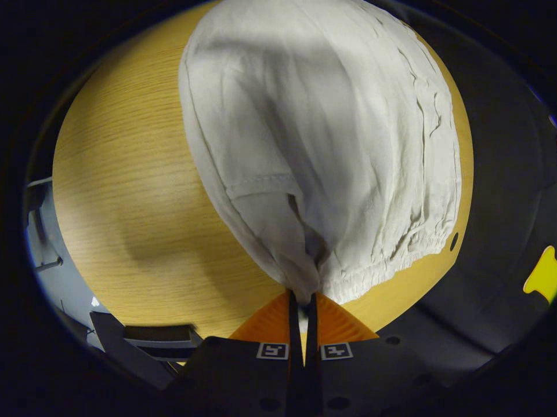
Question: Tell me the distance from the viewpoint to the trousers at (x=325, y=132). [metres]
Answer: From the viewpoint of this photo, the trousers at (x=325, y=132) is 0.124 metres away.

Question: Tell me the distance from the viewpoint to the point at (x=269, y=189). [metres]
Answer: From the viewpoint of this photo, the point at (x=269, y=189) is 0.113 metres away.

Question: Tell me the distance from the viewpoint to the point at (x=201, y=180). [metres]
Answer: From the viewpoint of this photo, the point at (x=201, y=180) is 0.104 metres away.

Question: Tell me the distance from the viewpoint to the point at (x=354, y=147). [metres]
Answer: From the viewpoint of this photo, the point at (x=354, y=147) is 0.132 metres away.

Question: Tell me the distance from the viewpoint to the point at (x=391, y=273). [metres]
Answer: From the viewpoint of this photo, the point at (x=391, y=273) is 0.174 metres away.

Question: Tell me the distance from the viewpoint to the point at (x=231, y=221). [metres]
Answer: From the viewpoint of this photo, the point at (x=231, y=221) is 0.110 metres away.

